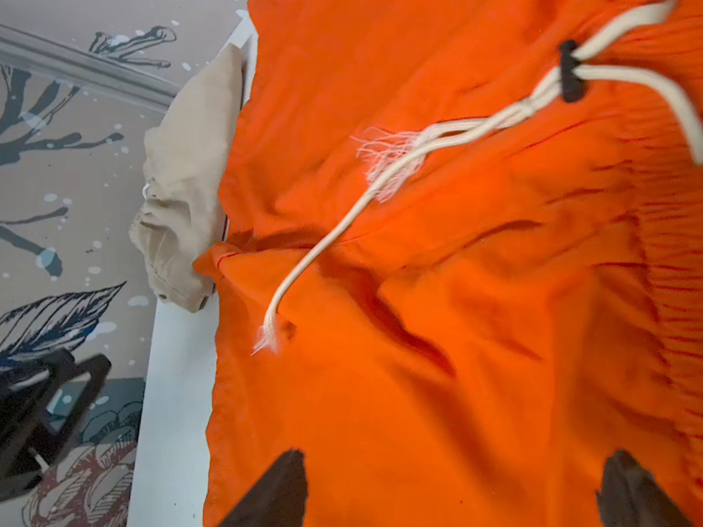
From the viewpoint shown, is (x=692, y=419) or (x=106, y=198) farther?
(x=106, y=198)

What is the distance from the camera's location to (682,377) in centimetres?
11.7

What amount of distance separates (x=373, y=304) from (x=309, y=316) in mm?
57

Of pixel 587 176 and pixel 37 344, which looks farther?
pixel 37 344

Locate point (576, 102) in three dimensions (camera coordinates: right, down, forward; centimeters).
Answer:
(8.9, -6.0, 15.6)

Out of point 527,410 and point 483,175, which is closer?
point 527,410

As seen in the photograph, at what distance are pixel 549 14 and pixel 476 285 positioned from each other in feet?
0.389

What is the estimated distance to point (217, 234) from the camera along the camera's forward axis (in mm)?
552

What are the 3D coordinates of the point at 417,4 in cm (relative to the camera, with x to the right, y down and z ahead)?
(4.5, -16.3, 28.2)

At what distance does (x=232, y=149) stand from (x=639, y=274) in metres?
0.470

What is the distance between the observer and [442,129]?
22.4 centimetres

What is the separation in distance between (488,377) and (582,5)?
0.156 m

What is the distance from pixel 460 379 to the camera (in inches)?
8.26

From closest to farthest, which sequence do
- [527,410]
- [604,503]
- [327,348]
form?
1. [604,503]
2. [527,410]
3. [327,348]

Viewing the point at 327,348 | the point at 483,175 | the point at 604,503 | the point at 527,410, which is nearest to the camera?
the point at 604,503

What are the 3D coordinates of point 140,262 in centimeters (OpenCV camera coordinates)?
(-33.7, -0.8, 84.8)

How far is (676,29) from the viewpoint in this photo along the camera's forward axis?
0.125m

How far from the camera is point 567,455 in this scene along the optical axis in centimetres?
14.1

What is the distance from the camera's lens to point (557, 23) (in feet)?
0.548

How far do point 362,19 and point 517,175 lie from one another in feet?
0.729

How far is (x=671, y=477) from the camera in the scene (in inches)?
4.61

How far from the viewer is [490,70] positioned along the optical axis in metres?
0.201

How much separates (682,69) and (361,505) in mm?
260
